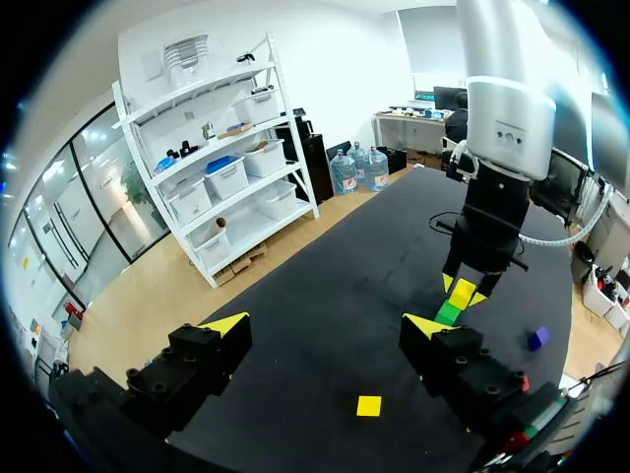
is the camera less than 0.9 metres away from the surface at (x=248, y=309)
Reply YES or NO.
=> YES
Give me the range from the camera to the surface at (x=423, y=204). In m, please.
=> Its depth is about 0.573 metres.
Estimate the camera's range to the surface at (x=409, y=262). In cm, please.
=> Roughly 41.9 centimetres.
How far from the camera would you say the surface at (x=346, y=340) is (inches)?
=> About 12.5 inches from the camera.
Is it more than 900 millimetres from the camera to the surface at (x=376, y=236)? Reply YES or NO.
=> NO
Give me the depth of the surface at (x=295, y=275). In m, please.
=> It's 0.454 metres away.
